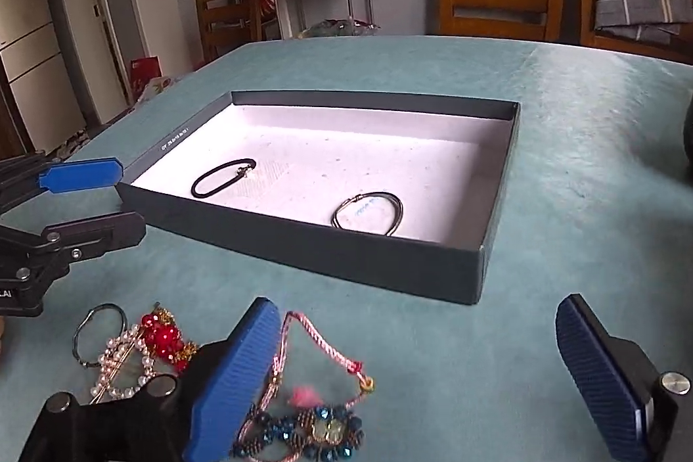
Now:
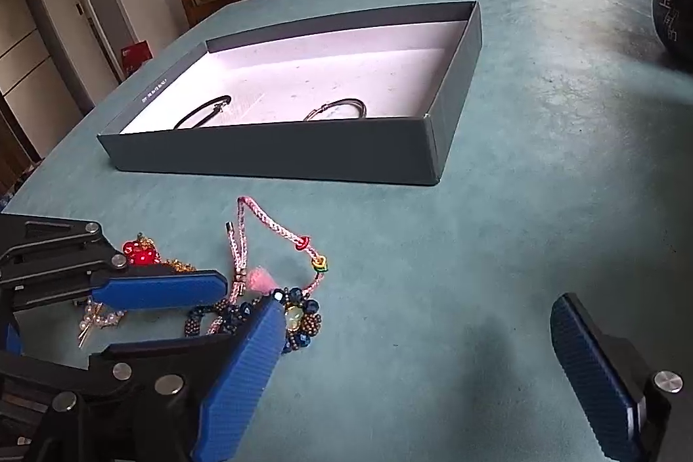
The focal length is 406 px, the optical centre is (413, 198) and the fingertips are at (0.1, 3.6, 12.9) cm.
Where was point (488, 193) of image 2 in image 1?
[523, 319]
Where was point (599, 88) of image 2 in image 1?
[626, 206]
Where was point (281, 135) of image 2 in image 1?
[322, 238]
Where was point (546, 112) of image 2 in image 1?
[578, 231]
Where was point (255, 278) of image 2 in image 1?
[301, 395]
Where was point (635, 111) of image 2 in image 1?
[660, 235]
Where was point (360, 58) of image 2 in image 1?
[394, 142]
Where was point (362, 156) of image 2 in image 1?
[408, 272]
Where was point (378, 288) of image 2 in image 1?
[418, 407]
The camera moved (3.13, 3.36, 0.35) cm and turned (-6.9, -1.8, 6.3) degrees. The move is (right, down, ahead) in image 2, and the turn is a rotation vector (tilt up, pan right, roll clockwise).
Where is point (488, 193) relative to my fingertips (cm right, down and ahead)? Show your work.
Same point in image 1: (523, 319)
Lens distortion: too large to triangulate
Depth by eye ~ 19.6 cm
Right of the camera = (x - centre x) * depth / focal length = (488 - 413) * 19.6 / 406 = 3.6 cm
Down from the camera = (y - centre y) * depth / focal length = (193 - 198) * 19.6 / 406 = -0.2 cm
From the fingertips = (right, down, depth) - fingertips = (3.6, -0.2, 19.6) - (0.1, 3.6, 12.9) = (3.5, -3.8, 6.7) cm
Would the fingertips close on that exact spot? no
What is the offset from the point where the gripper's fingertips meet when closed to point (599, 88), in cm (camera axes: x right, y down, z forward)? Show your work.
Same point in image 1: (626, 206)
Lens distortion: too large to triangulate
Depth by eye ~ 24.7 cm
Right of the camera ~ 12.6 cm
Down from the camera ~ -7.4 cm
From the fingertips = (right, down, depth) - fingertips = (12.6, -7.4, 24.7) - (0.1, 3.6, 12.9) = (12.5, -11.0, 11.8) cm
Would the fingertips close on that exact spot? no
